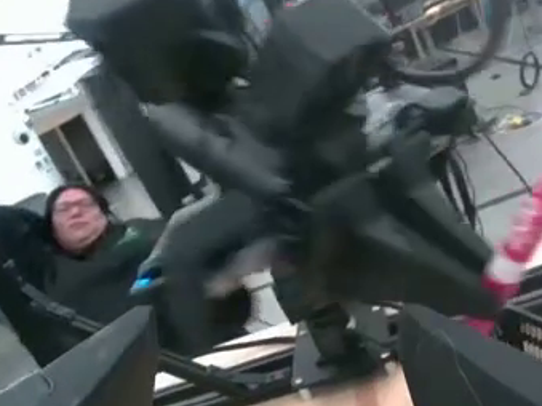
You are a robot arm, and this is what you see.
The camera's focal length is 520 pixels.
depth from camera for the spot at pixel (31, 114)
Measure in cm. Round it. 414 cm
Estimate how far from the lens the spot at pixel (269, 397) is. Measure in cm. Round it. 64 cm
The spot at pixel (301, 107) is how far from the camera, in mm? 224 mm
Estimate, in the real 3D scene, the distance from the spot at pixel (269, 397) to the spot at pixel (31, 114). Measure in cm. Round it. 413 cm
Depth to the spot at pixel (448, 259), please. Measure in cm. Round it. 22 cm
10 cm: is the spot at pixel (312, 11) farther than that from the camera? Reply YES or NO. YES
